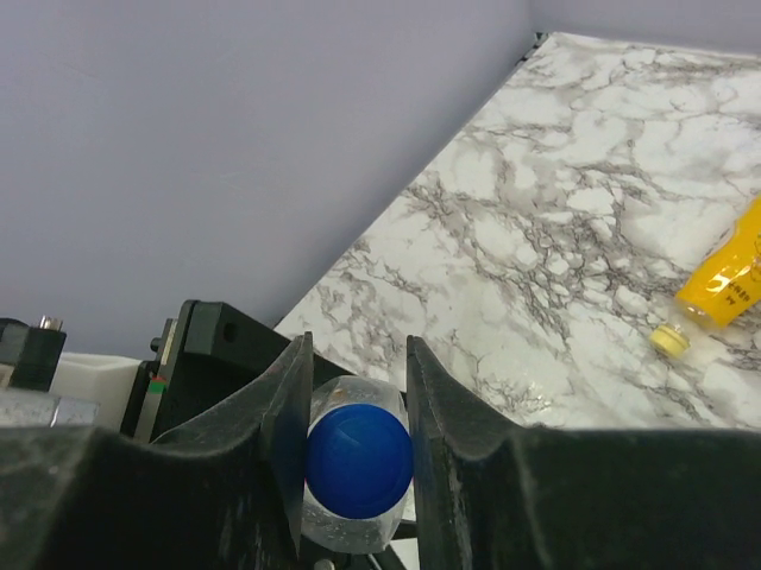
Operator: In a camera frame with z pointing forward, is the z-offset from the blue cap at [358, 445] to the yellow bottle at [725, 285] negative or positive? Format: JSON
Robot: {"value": "positive"}
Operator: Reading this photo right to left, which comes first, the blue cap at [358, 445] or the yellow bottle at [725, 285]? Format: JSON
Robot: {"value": "the yellow bottle"}
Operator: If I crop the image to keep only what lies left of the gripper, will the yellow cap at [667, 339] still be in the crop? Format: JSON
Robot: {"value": "no"}
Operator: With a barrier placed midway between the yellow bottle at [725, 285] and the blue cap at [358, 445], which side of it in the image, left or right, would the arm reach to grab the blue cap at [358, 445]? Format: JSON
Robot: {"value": "left"}
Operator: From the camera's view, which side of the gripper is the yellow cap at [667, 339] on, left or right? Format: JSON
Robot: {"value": "right"}
